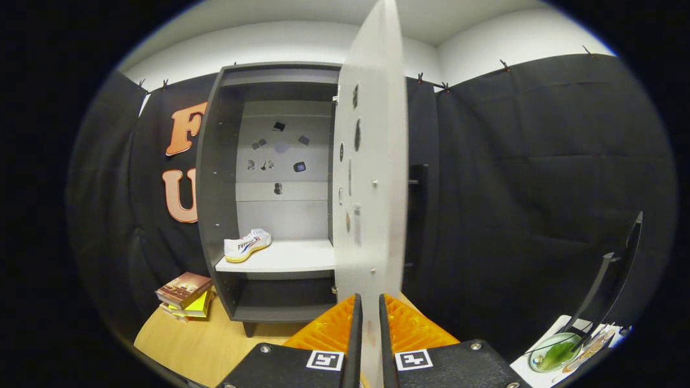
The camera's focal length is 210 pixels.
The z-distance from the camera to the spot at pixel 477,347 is 5.0cm.
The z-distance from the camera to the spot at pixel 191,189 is 79.1cm.
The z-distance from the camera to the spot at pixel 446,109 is 106.1cm.
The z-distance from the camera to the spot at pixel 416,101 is 107.9cm.
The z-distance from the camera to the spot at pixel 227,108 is 52.1cm.
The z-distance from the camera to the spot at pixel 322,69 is 46.6cm.
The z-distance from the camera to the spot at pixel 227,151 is 60.5cm.
